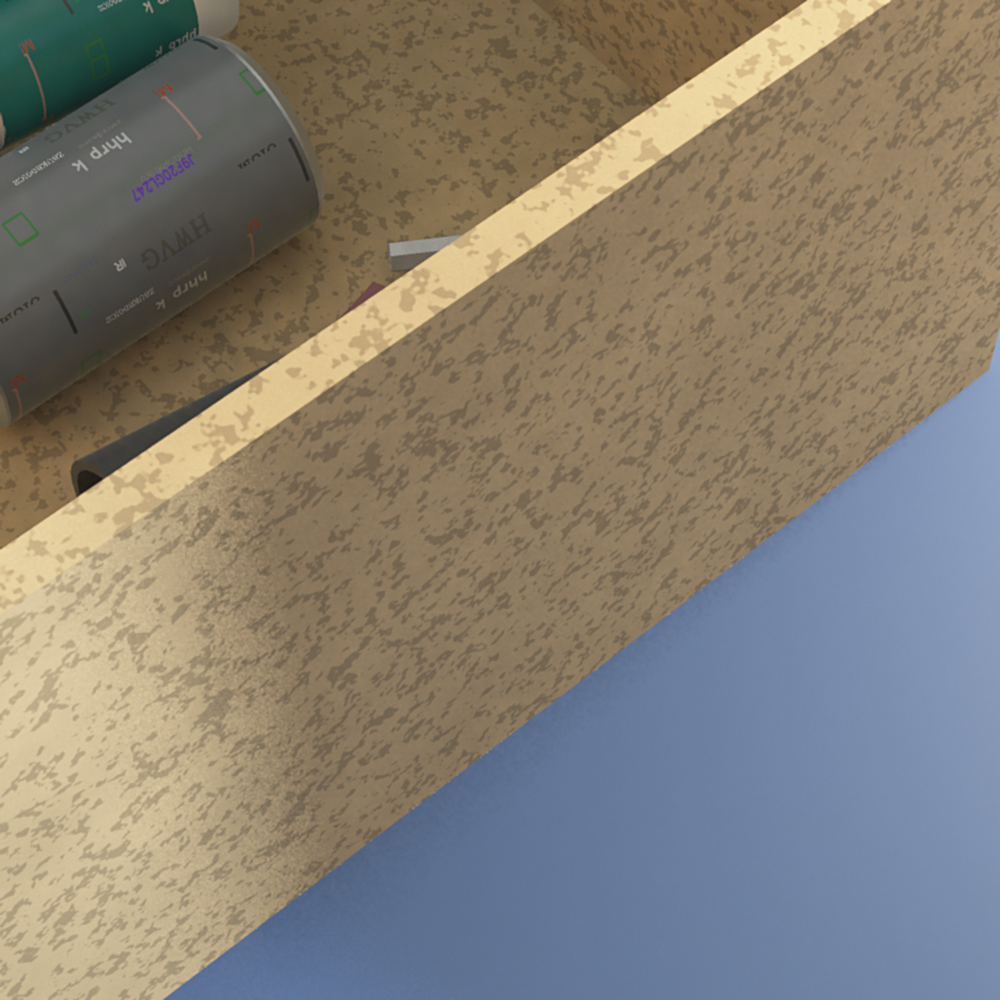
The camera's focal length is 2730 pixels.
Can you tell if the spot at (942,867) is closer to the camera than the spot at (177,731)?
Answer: No.
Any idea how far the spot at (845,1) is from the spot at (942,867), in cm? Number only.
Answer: 25.1
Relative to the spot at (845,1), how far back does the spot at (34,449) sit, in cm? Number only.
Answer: 19.9
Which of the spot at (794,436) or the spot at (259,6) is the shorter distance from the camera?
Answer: spot at (794,436)
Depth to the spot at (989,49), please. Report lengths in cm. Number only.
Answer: 66.1
